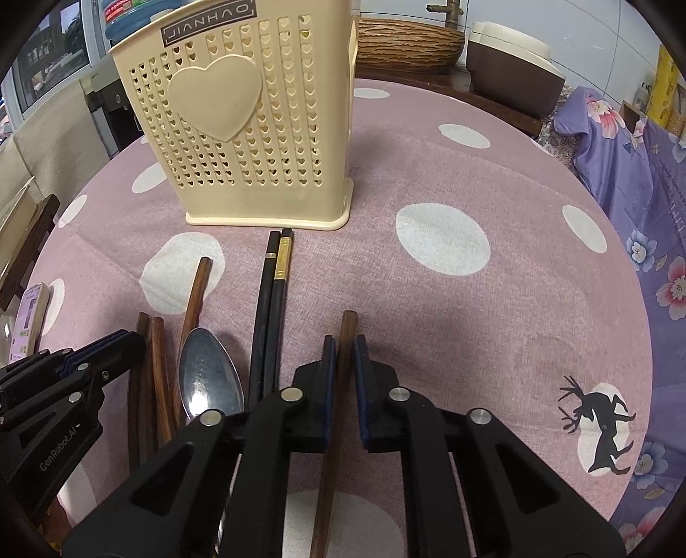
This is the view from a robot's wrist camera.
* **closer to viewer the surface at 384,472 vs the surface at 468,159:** the surface at 384,472
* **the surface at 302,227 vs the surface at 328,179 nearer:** the surface at 328,179
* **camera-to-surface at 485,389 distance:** 11.5 cm
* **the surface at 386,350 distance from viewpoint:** 12.9 cm
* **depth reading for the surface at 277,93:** 10.0 cm
